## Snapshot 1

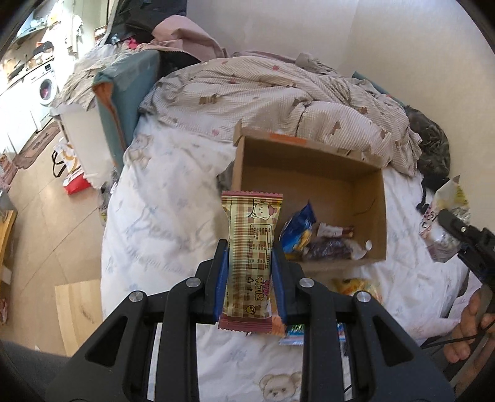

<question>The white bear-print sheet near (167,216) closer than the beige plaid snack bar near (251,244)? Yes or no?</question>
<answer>no</answer>
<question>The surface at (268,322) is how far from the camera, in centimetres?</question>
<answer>approximately 10.4 centimetres</answer>
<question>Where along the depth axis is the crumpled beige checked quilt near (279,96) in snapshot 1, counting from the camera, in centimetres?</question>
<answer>approximately 53.1 centimetres</answer>
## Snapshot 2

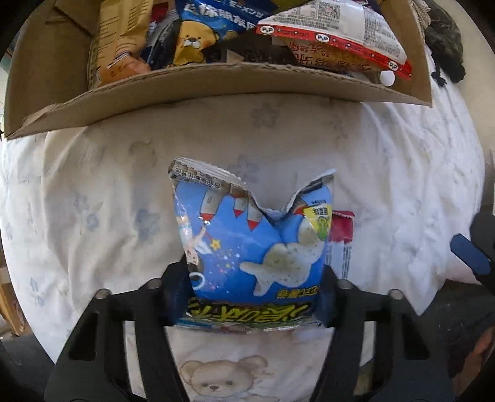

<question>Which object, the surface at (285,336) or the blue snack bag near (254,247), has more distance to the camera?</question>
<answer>the surface at (285,336)</answer>
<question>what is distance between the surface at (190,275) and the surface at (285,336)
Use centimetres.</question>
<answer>approximately 10.0 centimetres</answer>
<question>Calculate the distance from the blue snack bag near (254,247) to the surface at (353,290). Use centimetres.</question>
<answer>approximately 5.0 centimetres</answer>
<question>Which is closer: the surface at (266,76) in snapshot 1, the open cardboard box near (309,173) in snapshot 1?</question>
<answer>the open cardboard box near (309,173) in snapshot 1</answer>
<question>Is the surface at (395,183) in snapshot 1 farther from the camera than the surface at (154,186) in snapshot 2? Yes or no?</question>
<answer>yes</answer>
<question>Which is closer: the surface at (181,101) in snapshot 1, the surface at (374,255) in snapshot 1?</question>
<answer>the surface at (374,255) in snapshot 1</answer>
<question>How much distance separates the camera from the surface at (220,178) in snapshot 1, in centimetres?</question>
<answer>approximately 38.6 centimetres</answer>
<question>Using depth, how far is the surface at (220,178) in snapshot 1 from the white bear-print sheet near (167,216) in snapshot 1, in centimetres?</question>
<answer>approximately 13.1 centimetres</answer>
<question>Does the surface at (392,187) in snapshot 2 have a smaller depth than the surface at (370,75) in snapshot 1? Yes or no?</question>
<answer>yes</answer>
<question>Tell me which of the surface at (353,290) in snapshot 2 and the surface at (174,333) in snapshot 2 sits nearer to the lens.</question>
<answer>the surface at (353,290) in snapshot 2</answer>
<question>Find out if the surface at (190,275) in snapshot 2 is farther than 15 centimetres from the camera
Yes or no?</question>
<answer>no</answer>
